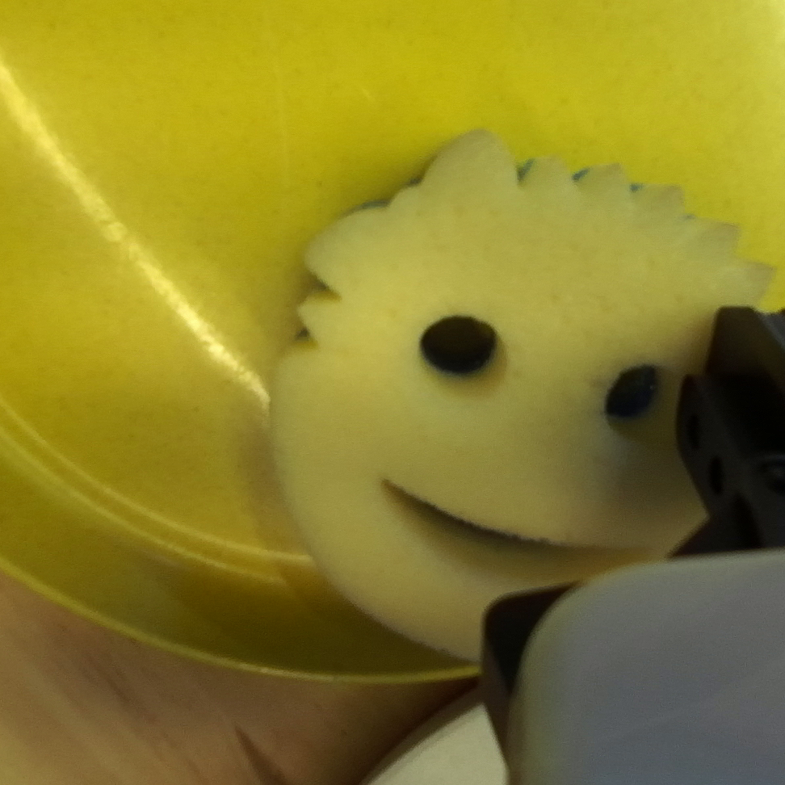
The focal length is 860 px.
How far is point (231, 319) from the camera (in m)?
0.196
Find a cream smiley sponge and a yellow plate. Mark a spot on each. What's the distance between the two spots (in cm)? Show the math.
Cream smiley sponge: pixel (518, 281), depth ~ 15.9 cm
Yellow plate: pixel (130, 70), depth ~ 18.2 cm
Difference across the image ~ 9.2 cm
Depth difference = 18.2 - 15.9 = 2.3 cm
Total distance = sqrt(difference across the image**2 + depth difference**2) = sqrt(9.2**2 + 2.3**2) = 9.5 cm
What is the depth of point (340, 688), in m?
0.224
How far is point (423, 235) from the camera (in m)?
0.159
